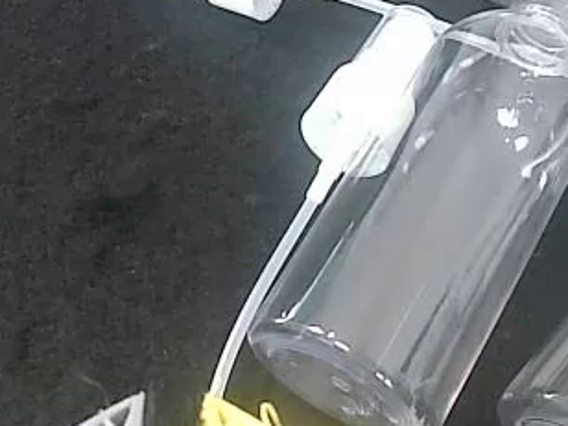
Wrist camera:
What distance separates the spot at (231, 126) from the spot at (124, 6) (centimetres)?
6.1 centimetres

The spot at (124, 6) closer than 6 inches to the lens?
no

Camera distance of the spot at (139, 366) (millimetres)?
195 millimetres

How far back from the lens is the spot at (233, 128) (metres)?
0.232 metres

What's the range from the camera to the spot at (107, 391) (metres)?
0.193 metres

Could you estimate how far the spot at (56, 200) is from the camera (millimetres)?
226 millimetres

